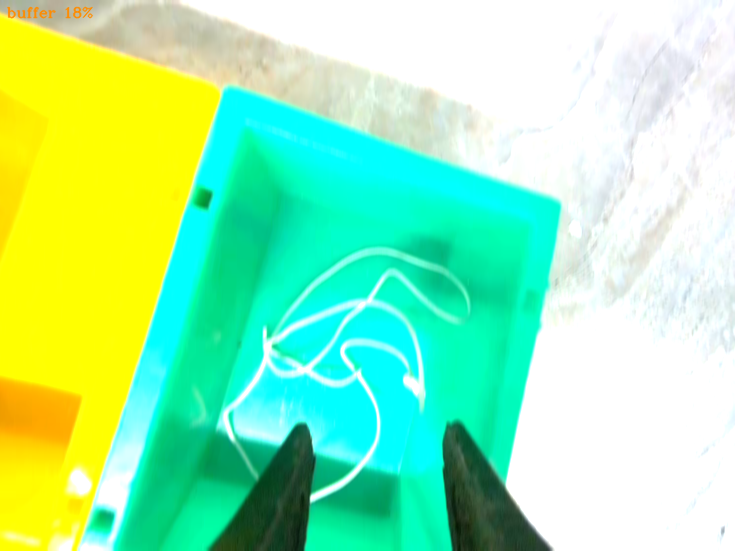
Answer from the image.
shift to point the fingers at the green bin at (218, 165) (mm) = 47 left; 64 up
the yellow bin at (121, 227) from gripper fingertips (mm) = 162
